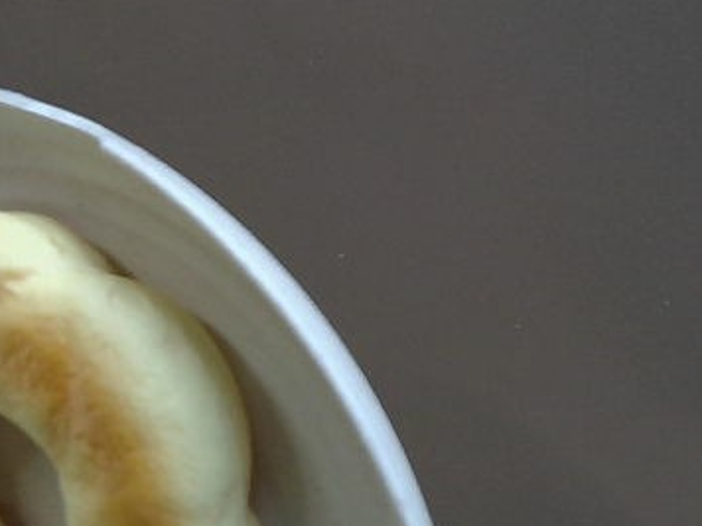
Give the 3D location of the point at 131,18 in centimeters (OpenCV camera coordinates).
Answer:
(-8.0, -8.9, 32.8)

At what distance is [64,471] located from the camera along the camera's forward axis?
7.31 inches

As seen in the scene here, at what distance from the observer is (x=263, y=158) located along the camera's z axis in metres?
0.317

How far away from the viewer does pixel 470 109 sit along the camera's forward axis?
0.287 metres

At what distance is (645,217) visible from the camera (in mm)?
273

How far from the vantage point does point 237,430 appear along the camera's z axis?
18.9 cm

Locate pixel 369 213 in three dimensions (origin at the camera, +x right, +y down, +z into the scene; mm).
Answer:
(6, -17, 305)

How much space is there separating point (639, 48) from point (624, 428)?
11.7 cm

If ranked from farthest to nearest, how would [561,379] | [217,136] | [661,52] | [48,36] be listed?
[48,36] → [217,136] → [561,379] → [661,52]

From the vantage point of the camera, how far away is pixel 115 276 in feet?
0.623

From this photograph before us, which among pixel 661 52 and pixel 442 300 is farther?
pixel 442 300

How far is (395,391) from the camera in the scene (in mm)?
313

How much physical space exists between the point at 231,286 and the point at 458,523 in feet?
0.548

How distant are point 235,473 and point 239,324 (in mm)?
31

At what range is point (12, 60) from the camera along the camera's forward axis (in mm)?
350

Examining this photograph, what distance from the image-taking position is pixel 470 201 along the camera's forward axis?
29.2 cm

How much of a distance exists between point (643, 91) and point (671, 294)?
2.43 inches

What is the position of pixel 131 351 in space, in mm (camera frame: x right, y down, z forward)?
(-43, 17, 180)

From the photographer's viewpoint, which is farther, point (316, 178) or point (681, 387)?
point (316, 178)

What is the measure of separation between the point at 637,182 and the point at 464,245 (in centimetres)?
5.8

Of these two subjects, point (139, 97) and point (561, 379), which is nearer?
point (561, 379)

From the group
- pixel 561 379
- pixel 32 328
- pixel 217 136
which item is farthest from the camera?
pixel 217 136
